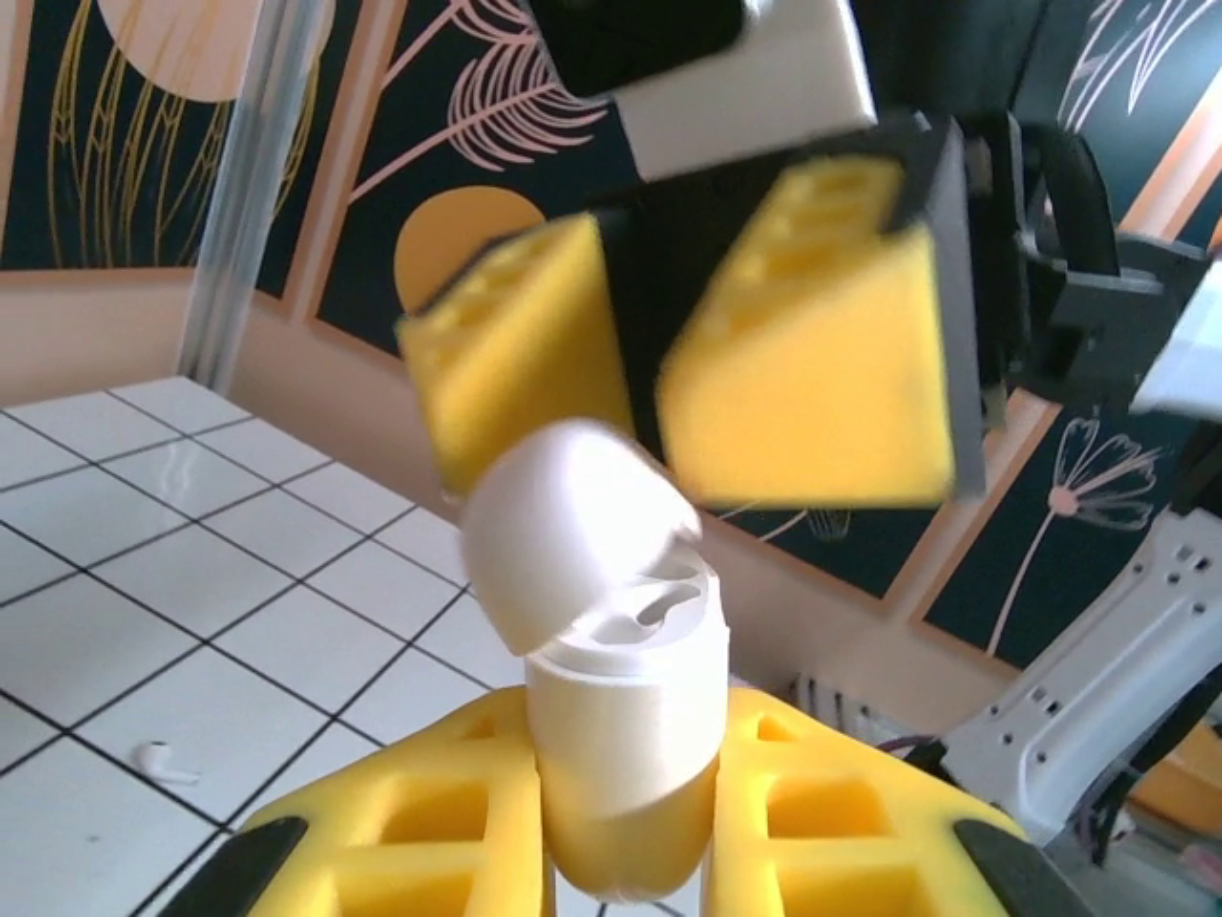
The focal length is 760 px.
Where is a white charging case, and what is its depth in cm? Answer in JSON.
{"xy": [627, 736], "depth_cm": 6.9}
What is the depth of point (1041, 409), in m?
0.668
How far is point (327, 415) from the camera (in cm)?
83.4
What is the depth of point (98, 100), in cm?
59.3
